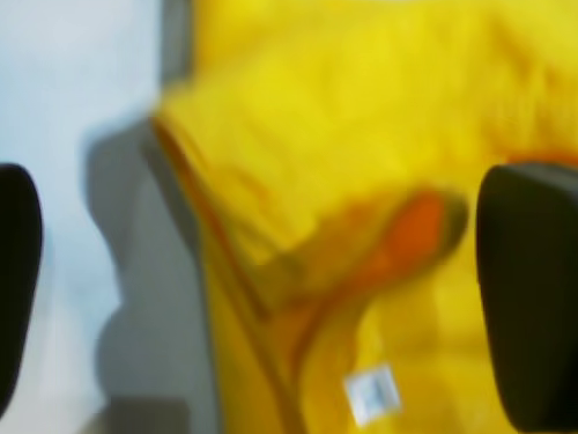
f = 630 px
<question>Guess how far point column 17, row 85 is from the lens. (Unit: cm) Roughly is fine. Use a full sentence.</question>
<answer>From where the picture was taken, point column 17, row 85 is about 13 cm away.</answer>
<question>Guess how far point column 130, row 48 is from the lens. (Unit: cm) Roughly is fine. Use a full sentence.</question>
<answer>From where the picture was taken, point column 130, row 48 is about 15 cm away.</answer>
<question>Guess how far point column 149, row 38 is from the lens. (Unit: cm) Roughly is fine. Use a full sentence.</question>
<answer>From where the picture was taken, point column 149, row 38 is about 15 cm away.</answer>
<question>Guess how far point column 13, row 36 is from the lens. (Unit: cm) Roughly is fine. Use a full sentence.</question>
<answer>From where the picture was taken, point column 13, row 36 is about 13 cm away.</answer>
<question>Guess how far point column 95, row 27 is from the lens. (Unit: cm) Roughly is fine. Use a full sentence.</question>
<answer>From where the picture was taken, point column 95, row 27 is about 15 cm away.</answer>
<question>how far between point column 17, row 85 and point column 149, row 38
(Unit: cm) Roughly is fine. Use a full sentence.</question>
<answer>From point column 17, row 85 to point column 149, row 38 it is 3 cm.</answer>
